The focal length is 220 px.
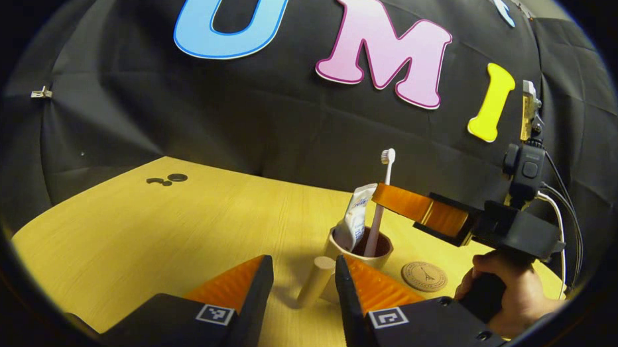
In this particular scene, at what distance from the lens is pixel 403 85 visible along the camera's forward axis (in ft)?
1.500

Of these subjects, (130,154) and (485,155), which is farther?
(485,155)

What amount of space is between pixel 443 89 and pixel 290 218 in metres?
0.552

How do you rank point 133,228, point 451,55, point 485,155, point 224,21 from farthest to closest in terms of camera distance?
point 485,155 → point 451,55 → point 224,21 → point 133,228

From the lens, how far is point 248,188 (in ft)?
1.642

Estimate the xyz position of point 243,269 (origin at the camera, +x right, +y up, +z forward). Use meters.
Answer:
(-0.040, -0.067, 0.114)

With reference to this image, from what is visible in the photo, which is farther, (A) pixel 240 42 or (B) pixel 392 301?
(A) pixel 240 42

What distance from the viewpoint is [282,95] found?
0.467m

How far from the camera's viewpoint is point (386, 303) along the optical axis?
0.258 ft

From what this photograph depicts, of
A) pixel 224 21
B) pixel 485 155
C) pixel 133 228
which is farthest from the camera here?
pixel 485 155

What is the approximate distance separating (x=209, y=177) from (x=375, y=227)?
0.438m

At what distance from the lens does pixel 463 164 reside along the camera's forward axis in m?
0.577

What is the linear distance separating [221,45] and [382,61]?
0.389 metres

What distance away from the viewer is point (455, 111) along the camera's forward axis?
492 mm

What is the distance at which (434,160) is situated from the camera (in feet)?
1.866

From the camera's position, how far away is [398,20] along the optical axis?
1.212 ft

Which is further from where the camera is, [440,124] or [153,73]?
[440,124]

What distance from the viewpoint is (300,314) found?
0.190 metres

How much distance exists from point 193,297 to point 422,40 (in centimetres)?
66.4

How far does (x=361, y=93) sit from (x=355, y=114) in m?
0.065

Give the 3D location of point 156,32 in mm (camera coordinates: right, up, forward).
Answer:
(-419, 431, 335)

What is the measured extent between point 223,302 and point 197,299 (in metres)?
0.014

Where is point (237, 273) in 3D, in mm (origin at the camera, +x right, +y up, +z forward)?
(-42, -68, 108)
